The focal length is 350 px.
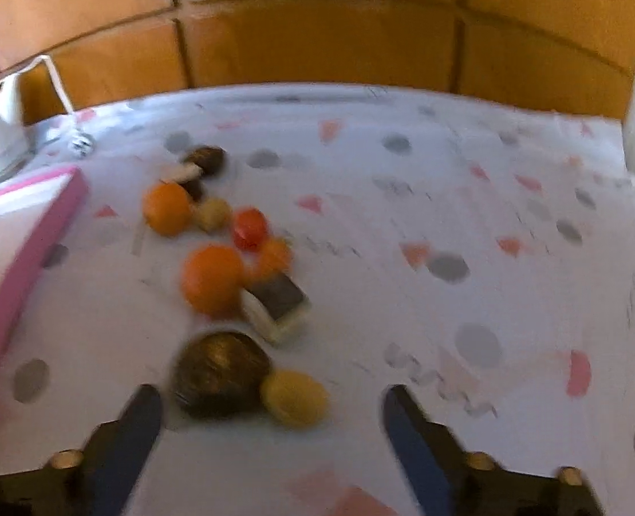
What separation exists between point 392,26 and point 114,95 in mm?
432

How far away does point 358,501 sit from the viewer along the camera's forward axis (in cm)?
12.0

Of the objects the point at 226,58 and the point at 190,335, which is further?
the point at 226,58

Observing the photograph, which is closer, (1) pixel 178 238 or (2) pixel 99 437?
(2) pixel 99 437

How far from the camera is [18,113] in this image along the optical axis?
0.35 m

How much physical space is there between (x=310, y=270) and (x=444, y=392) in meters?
0.11

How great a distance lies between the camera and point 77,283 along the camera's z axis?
207 mm

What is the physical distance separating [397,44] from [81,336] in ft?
1.65

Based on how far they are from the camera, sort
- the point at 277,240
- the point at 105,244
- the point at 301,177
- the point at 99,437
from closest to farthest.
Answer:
the point at 99,437
the point at 277,240
the point at 105,244
the point at 301,177

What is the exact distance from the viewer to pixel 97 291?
20.3 centimetres

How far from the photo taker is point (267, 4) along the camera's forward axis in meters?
0.39

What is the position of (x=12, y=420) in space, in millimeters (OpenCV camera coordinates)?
(-170, 89, 125)

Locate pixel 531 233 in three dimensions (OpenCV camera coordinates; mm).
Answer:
(187, -25, 265)

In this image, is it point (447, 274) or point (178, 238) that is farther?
point (178, 238)

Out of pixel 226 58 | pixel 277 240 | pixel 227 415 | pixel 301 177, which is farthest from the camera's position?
pixel 226 58

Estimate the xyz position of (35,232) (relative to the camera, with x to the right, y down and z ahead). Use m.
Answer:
(-0.217, -0.026, 0.209)

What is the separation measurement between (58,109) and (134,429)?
62.0cm

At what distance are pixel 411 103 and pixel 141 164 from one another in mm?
356

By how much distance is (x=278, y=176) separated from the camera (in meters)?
0.32

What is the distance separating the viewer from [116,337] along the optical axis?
0.580 ft

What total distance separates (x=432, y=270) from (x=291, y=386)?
13.2 cm

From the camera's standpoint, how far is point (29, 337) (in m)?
0.17

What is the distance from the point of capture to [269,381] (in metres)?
0.15
